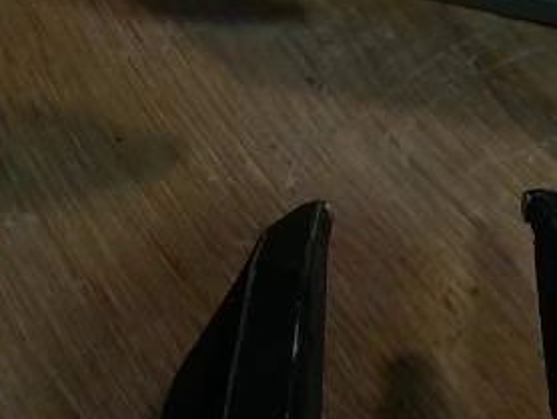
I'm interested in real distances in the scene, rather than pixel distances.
The point at (255, 339) is how far from the point at (309, 221)?

26 millimeters

Please estimate how far the point at (299, 171) lies from the point at (353, 163).

11 millimeters

How far from the camera would you say the point at (353, 163) is?

158 millimeters

Please report the distance between the lens and the point at (255, 339).

83 millimeters

Which is closer to where the photo was taken from, the point at (141, 123) or the point at (309, 221)?

the point at (309, 221)

